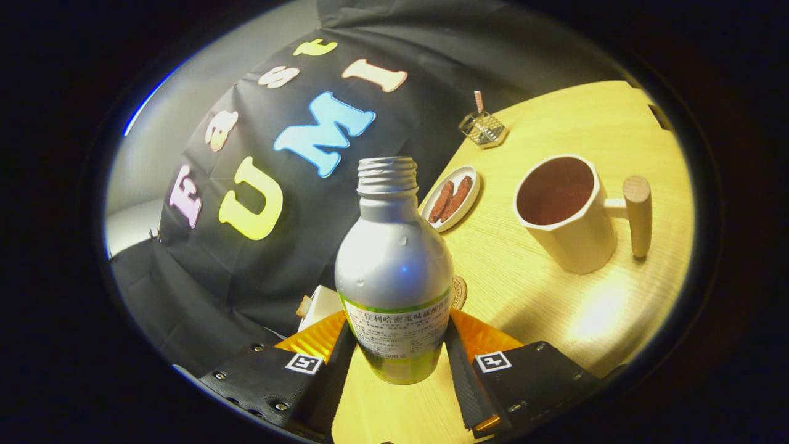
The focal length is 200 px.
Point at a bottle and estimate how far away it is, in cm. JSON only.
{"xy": [394, 277], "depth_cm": 8.2}
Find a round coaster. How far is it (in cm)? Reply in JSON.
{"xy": [459, 291], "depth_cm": 29.6}
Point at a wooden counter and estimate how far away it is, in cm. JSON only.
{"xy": [555, 296], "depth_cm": 16.4}
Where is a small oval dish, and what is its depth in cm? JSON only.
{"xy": [452, 197], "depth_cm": 49.6}
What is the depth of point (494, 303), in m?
0.235
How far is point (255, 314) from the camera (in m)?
0.679
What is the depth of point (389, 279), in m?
0.081
